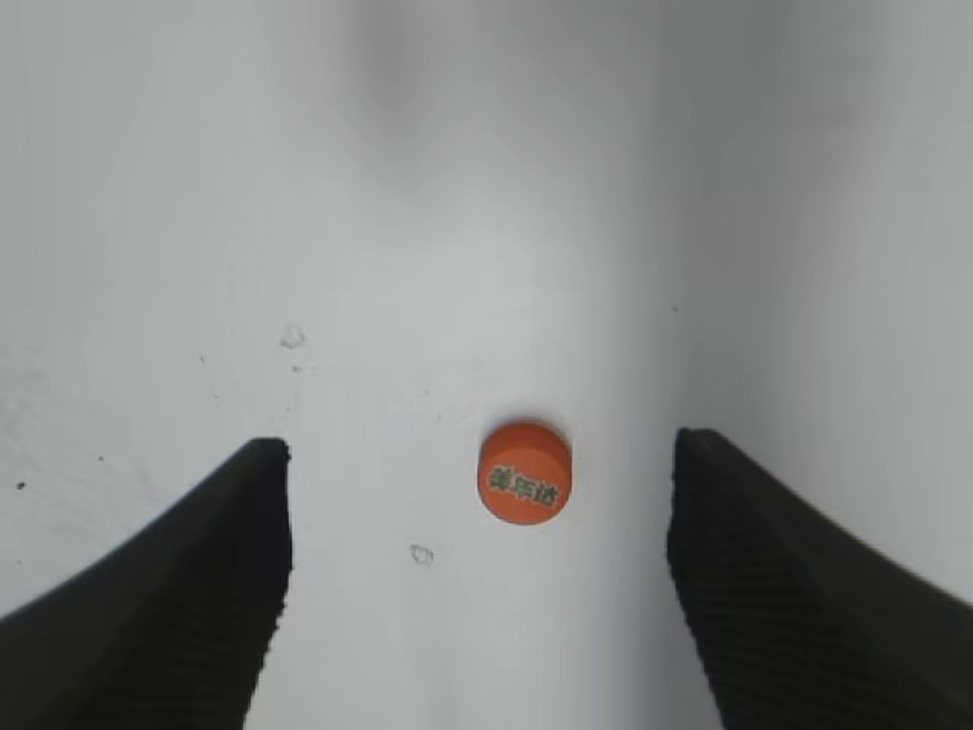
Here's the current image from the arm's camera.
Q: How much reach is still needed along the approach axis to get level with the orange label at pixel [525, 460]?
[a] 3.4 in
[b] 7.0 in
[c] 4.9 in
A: a
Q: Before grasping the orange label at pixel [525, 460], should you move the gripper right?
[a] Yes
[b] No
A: a
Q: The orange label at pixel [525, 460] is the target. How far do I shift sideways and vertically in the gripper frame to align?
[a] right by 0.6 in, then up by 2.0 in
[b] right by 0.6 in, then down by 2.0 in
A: b
